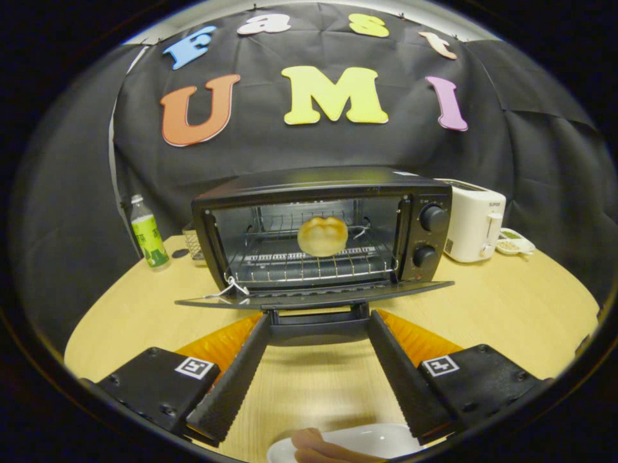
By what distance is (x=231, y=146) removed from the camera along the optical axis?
22.65 inches

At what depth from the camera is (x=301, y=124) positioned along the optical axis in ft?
1.867

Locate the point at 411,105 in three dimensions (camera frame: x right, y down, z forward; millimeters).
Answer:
(349, -515, 542)

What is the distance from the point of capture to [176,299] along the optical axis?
31.4 centimetres

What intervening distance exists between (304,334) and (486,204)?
15.05 inches

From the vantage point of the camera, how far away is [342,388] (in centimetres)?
15.8

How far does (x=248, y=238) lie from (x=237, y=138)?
1.322 ft

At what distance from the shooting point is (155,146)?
1.772 feet

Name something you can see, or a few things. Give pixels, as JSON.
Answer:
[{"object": "toaster oven", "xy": [320, 231]}]

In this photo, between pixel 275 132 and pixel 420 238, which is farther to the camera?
pixel 275 132

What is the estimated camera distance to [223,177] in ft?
1.971

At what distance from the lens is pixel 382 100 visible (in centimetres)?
54.7

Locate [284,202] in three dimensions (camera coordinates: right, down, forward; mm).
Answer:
(-26, -36, 224)

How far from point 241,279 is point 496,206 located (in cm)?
47.8

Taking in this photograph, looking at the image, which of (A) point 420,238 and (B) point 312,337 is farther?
(A) point 420,238

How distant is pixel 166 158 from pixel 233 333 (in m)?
0.732

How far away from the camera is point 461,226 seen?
12.75 inches

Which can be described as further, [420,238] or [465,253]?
[465,253]
